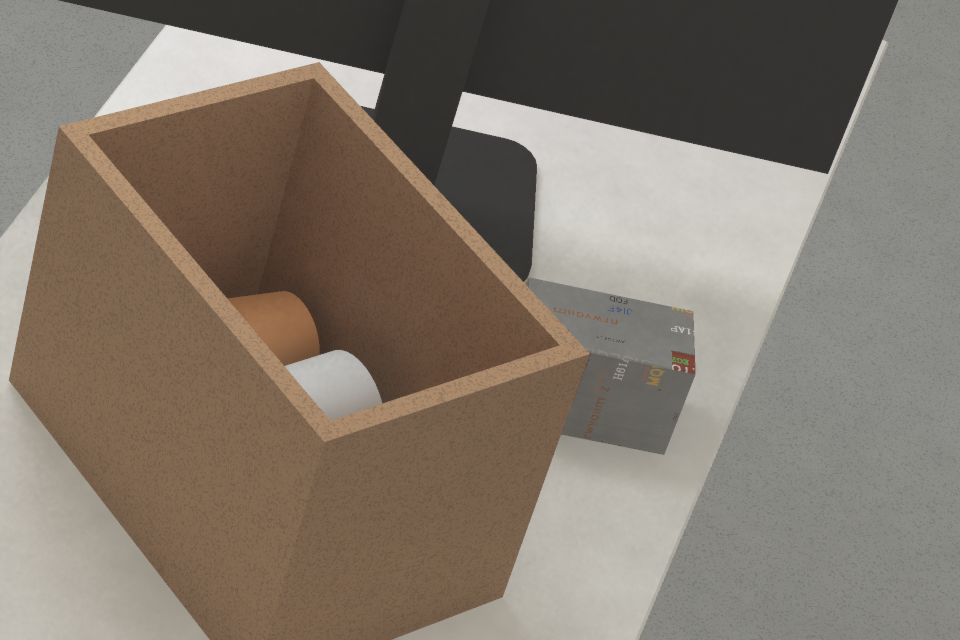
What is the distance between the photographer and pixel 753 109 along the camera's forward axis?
2278 mm

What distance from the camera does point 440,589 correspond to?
200.4cm

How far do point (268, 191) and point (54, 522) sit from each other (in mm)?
270

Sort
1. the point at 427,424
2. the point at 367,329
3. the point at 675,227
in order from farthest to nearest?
the point at 675,227, the point at 367,329, the point at 427,424

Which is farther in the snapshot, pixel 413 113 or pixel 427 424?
pixel 413 113

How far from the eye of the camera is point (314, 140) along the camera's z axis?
2078 millimetres

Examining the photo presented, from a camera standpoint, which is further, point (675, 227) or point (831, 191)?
point (831, 191)

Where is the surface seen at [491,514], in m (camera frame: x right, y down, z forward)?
(0.007, 0.122, 1.980)

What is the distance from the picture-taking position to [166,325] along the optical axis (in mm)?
1916

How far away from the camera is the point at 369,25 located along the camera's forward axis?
2246 millimetres

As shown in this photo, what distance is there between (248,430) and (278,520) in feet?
0.185

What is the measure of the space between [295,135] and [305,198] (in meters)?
0.044

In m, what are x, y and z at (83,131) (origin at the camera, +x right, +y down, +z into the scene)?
(-0.247, -0.117, 1.962)

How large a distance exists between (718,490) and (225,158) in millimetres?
1477

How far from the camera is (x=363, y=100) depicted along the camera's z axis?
2.424m

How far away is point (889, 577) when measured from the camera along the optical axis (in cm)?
340.5

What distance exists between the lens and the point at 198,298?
187.8 centimetres
